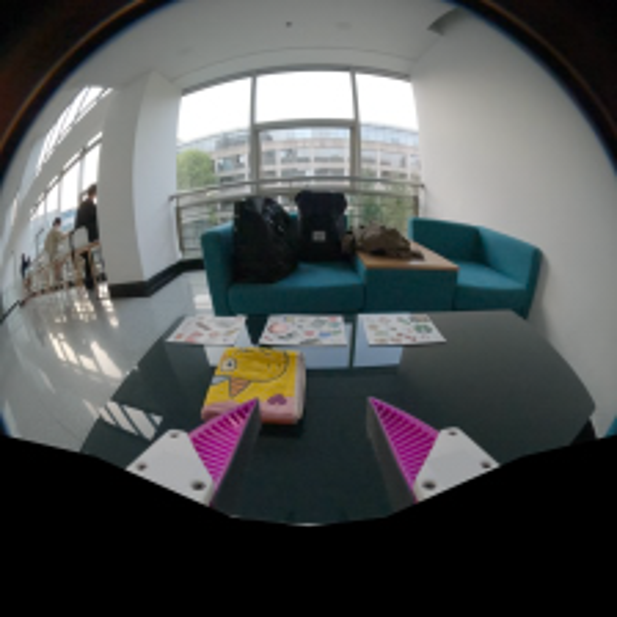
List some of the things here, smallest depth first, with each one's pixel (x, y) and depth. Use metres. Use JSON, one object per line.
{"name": "white sticker sheet", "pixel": [381, 329], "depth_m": 0.610}
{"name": "white sticker sheet", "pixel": [282, 329], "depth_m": 0.631}
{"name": "white sticker sheet", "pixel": [191, 329], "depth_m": 0.639}
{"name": "black backpack", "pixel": [265, 243], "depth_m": 0.977}
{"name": "teal sofa", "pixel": [312, 287], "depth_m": 1.008}
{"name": "brown bag", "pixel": [378, 241], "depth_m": 1.027}
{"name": "teal sofa", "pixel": [497, 271], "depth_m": 1.188}
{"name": "black backpack", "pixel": [320, 216], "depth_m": 1.310}

